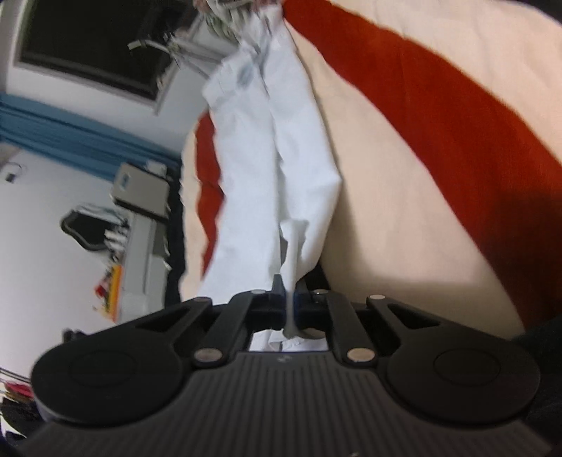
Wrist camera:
Between the point at (471, 261) and the blanket at (403, 158), which is nearer the lens? point at (471, 261)
Estimate how far from the lens the point at (104, 31) is. Give it in metres. Digits only. 1.129
Which is farther out, the point at (105, 175) or the point at (443, 46)? point at (105, 175)
The point at (68, 177) or the point at (455, 89): which one is nearer the camera? point at (455, 89)
